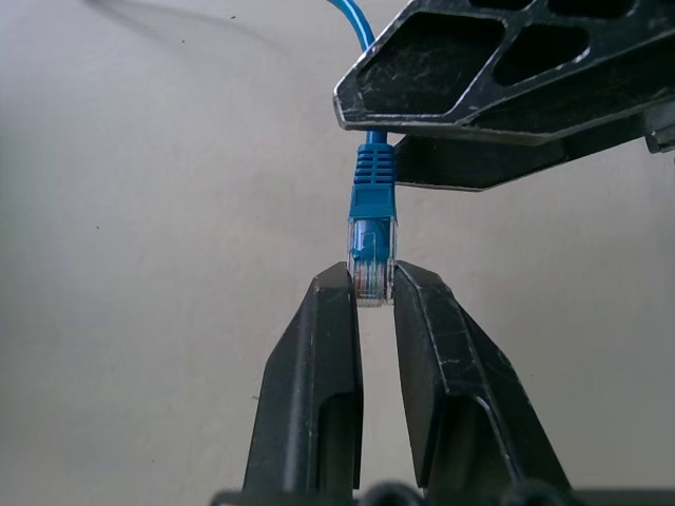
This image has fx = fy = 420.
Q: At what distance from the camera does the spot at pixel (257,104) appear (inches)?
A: 7.0 inches.
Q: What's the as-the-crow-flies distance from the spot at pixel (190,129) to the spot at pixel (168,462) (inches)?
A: 4.8 inches.
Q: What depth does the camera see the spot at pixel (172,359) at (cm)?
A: 12.6 centimeters.
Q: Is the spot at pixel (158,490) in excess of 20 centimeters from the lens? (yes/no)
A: No.
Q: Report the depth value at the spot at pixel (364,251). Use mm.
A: 98 millimeters.
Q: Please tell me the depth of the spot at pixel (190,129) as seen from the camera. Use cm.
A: 16.8 centimeters.
